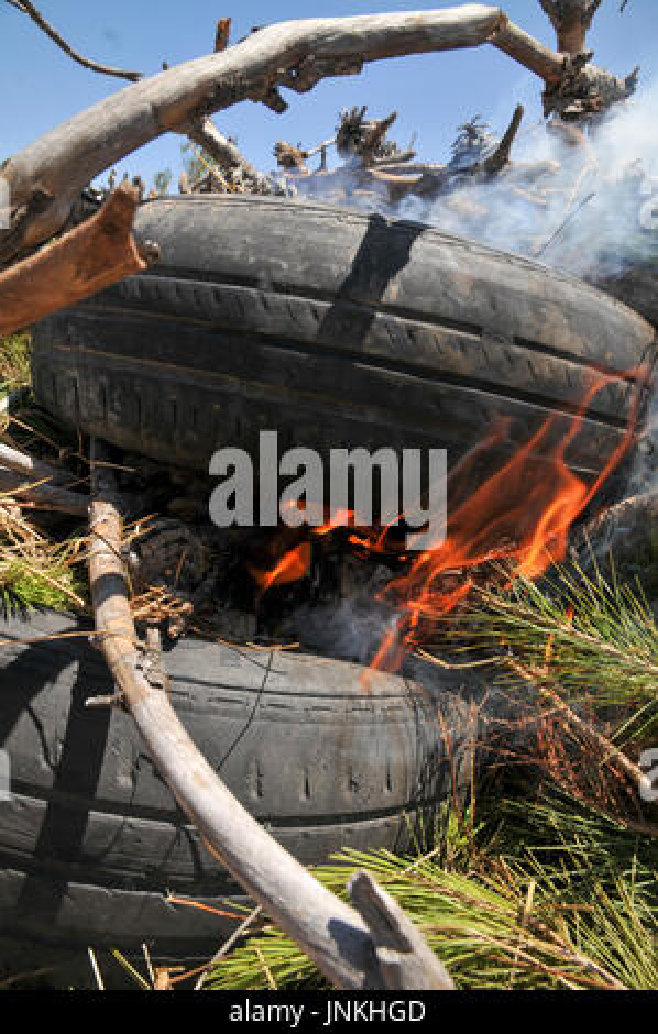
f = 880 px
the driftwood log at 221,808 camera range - 30.2 inches.
